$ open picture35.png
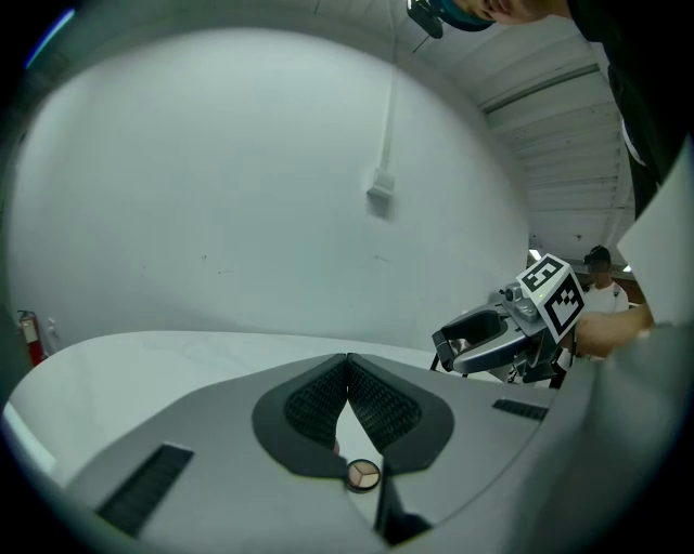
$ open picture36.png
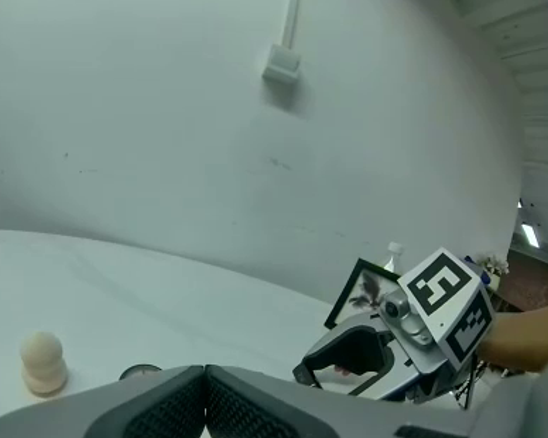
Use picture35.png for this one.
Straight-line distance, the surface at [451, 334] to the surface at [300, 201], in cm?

Roughly 53.7 cm.

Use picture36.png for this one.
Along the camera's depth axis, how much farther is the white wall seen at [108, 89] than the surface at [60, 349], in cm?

About 34.5 cm.

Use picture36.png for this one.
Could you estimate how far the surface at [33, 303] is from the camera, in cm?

Estimated at 14.7 cm.

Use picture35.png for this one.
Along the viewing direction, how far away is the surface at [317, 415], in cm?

About 6.6 cm.

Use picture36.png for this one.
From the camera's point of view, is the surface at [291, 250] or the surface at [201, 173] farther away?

The surface at [291, 250] is more distant.

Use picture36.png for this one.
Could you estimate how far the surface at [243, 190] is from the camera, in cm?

The camera is 59.5 cm from the surface at [243, 190].

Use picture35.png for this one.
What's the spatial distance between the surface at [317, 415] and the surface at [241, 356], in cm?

40.7 cm or so.

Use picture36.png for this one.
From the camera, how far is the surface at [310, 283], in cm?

The surface at [310, 283] sits about 70.3 cm away.

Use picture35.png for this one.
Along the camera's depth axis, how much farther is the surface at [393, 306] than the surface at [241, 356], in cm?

31.7 cm.

